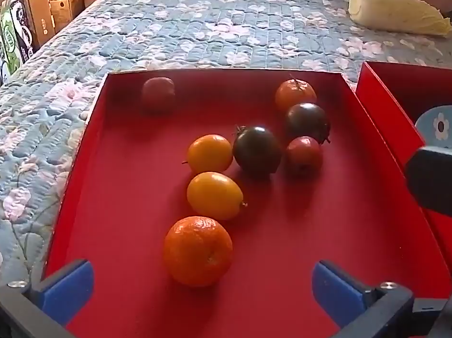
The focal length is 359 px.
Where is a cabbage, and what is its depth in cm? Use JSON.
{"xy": [398, 10], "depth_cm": 49.4}
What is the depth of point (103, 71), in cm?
40.7
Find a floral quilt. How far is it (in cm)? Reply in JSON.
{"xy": [204, 19], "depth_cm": 52.1}
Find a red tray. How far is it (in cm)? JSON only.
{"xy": [118, 148], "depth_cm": 30.1}
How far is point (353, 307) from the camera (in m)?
0.104
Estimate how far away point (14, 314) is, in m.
0.075
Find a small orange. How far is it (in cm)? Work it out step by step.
Pixel: (198, 252)
Edge pixels: (198, 216), (198, 287)
Size in the image = 287 − 216 = 71 px
Real size ≈ 4.2 cm
Distance = focal length × real size ÷ size in the image = 359 × 4.2 ÷ 71 = 21.2 cm
